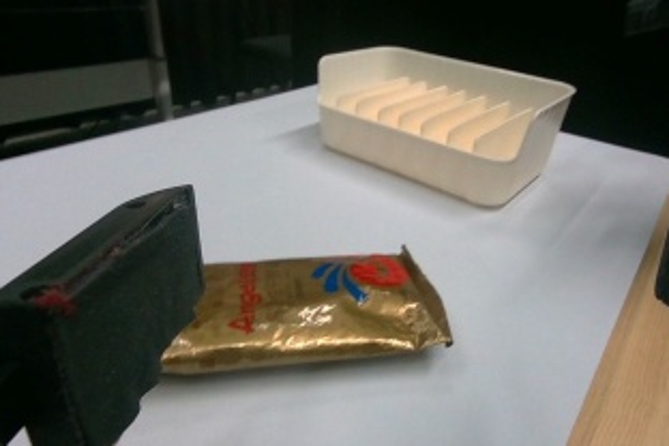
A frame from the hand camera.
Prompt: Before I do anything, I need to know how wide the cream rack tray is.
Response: ~9.4 in

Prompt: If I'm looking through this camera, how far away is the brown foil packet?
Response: ~9.4 in

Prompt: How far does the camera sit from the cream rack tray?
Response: ~17.6 in

